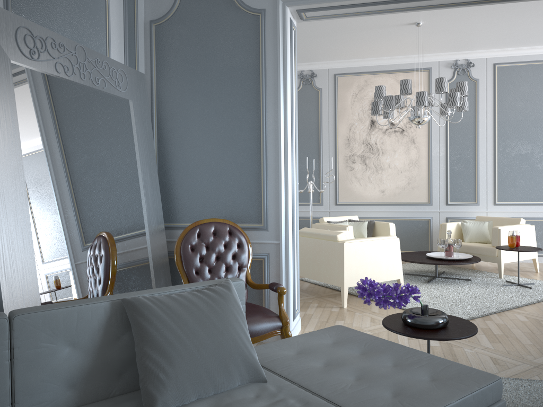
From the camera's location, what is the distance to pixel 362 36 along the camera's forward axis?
5.43m

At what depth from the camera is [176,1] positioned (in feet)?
10.4

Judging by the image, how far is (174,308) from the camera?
151 centimetres

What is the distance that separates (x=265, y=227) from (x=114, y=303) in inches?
64.9

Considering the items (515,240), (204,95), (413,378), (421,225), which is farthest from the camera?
(421,225)

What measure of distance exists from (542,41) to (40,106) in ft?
19.1

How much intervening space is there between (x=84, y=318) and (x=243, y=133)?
188 cm

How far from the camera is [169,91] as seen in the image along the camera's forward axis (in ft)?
10.6

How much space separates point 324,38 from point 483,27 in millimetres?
1746

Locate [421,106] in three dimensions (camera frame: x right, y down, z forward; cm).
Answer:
(146, -87, 459)

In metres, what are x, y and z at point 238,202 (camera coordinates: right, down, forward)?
(-0.22, 0.05, 3.13)

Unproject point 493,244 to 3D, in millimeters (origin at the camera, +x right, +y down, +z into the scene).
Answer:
(2415, 535, 5104)

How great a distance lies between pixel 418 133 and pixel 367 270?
292 centimetres

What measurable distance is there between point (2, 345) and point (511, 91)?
636 cm

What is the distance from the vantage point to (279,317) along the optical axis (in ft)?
8.66

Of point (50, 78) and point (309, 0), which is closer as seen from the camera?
point (50, 78)

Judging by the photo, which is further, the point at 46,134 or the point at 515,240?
the point at 515,240

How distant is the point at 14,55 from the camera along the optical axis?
2.01 metres

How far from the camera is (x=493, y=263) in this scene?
602cm

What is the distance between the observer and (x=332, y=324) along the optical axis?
3489 mm

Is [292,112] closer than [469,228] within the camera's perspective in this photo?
Yes

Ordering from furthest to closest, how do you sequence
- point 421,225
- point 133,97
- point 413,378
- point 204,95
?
1. point 421,225
2. point 204,95
3. point 133,97
4. point 413,378

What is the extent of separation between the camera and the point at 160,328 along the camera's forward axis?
1451mm
